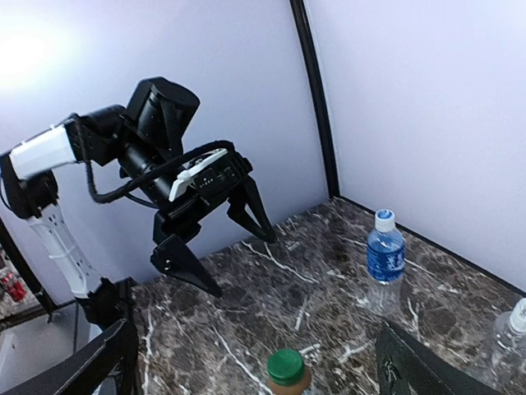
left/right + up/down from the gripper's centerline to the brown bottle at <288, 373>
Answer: Right 33 mm, then down 186 mm
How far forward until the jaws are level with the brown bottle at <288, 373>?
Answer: 89 mm
